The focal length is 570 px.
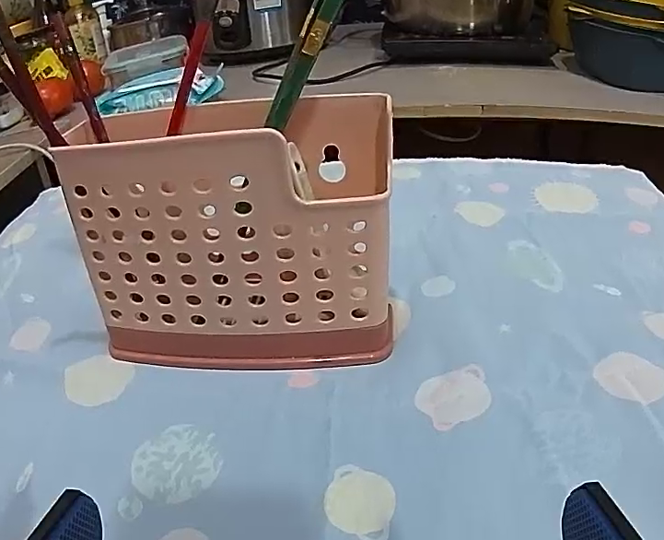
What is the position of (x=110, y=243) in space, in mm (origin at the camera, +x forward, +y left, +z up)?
(310, 126, 17)

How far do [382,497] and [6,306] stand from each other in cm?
34.4

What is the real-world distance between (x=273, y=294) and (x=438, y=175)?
288 millimetres

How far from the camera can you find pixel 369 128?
320mm

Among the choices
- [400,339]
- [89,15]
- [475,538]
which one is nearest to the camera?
[475,538]

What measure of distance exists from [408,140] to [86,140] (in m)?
0.52

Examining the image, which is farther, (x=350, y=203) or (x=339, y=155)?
(x=339, y=155)

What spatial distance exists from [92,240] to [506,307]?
26.4 centimetres

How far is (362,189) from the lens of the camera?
341 millimetres

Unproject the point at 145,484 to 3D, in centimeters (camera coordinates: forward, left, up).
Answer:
(27.0, 9.8, -10.9)

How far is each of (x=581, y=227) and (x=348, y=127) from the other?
0.793 ft

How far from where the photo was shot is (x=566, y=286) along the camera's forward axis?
1.251ft

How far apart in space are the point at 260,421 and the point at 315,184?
0.14 meters

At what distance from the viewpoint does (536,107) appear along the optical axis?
26.08 inches

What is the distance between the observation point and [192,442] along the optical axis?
0.29m

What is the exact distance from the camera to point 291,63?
253 mm

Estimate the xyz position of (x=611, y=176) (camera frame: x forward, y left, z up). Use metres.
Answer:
(0.537, -0.286, 0.103)

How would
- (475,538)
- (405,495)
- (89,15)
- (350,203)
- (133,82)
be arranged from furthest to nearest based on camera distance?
(89,15)
(133,82)
(350,203)
(405,495)
(475,538)

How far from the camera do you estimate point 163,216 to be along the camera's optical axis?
0.964 ft

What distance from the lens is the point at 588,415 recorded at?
280mm

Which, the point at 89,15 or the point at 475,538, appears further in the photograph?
the point at 89,15

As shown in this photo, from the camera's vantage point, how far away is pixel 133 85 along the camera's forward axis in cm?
78.3
